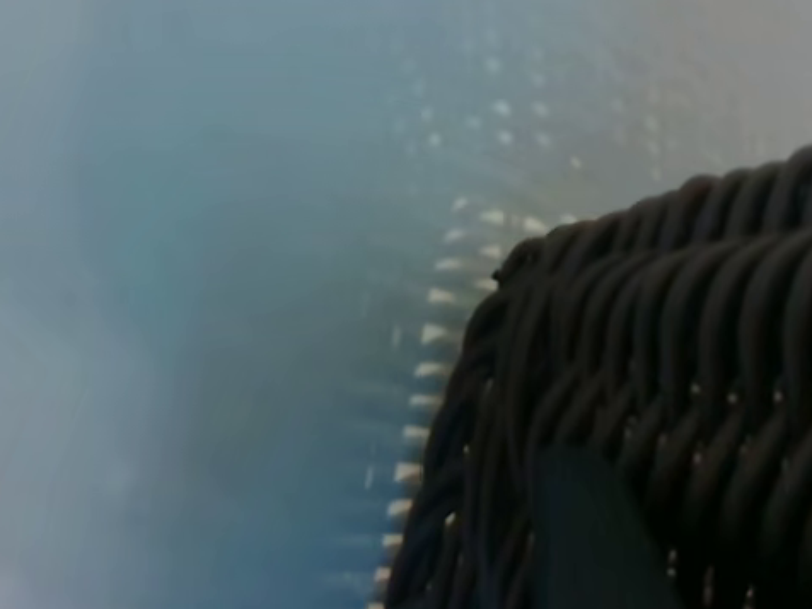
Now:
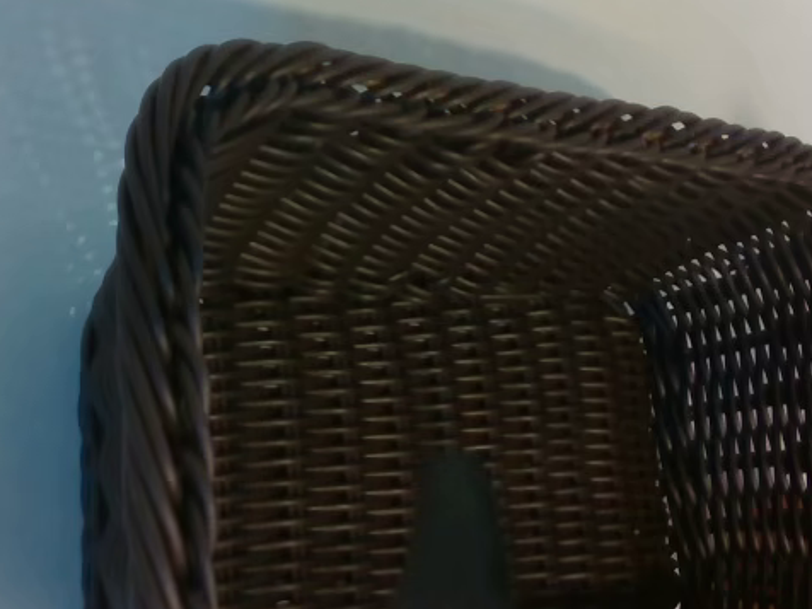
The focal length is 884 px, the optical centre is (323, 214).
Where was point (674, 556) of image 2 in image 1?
out of view
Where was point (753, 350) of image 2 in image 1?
out of view
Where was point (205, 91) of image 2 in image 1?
moved
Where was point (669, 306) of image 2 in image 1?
out of view
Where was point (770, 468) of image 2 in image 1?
out of view
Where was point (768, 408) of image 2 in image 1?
out of view
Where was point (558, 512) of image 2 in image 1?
out of view
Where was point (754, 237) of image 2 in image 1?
out of view
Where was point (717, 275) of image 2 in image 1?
out of view
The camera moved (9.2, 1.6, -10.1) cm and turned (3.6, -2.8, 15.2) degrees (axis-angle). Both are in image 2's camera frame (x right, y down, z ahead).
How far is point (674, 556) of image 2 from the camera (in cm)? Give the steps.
In image 1: out of view, so can't triangulate
Depth ≈ 34.2 cm
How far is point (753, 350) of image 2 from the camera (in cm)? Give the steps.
In image 1: out of view, so can't triangulate
Depth ≈ 33.4 cm
